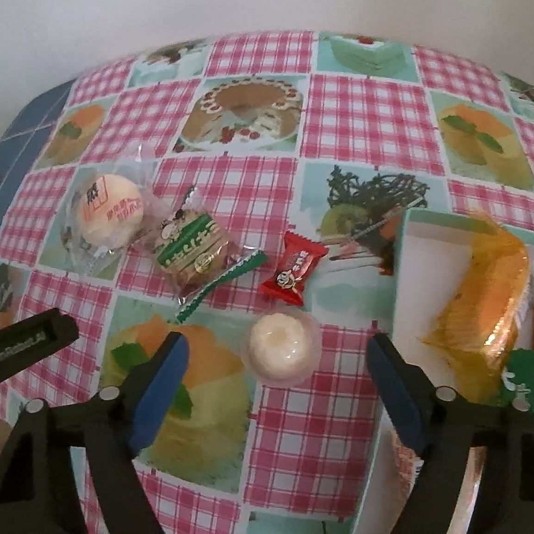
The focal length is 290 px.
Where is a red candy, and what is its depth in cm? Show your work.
Position in the image: (294, 275)
Opposite edges: (280, 300), (308, 238)
Apparent size = √((308 - 280)² + (300 - 238)²) = 68 px
Real size ≈ 4.1 cm
Distance from the camera = focal length × real size / apparent size = 290 × 4.1 / 68 = 17.5 cm
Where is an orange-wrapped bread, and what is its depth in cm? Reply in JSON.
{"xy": [488, 311], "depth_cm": 11.0}
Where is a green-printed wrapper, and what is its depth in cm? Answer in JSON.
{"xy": [193, 251], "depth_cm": 16.8}
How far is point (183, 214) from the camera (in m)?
0.180
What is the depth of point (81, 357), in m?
0.169
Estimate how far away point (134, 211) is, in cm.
16.4
